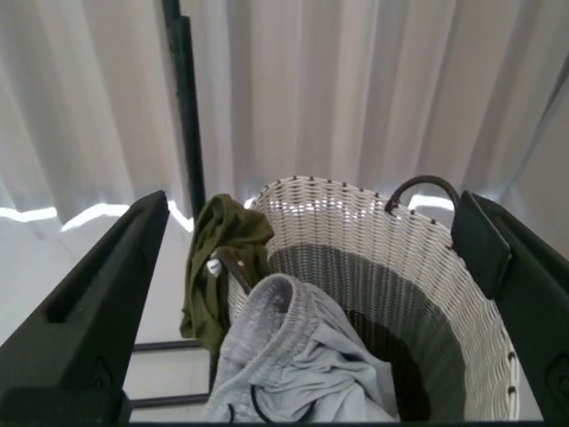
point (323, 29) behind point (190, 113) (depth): 0.56 metres
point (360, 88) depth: 1.19 metres
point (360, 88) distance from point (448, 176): 0.51 metres
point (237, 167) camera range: 1.31 metres
